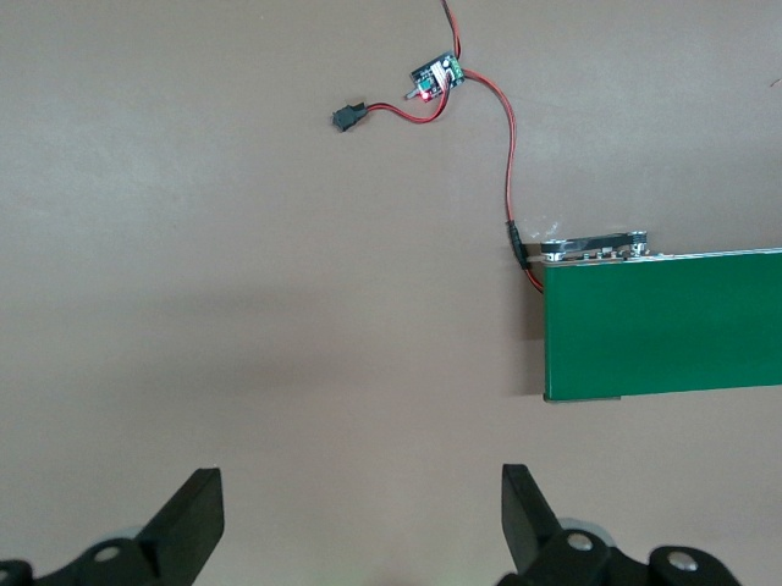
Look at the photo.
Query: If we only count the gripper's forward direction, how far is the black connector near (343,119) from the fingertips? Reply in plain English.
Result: That'd be 374 mm.
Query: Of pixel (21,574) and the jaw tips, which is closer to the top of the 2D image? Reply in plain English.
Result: The jaw tips are nearer the top of the 2D image than pixel (21,574).
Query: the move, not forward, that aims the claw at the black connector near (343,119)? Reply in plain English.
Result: Shift it 46 mm left and 227 mm up.
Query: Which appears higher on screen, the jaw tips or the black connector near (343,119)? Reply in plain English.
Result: The black connector near (343,119) is higher in the picture.
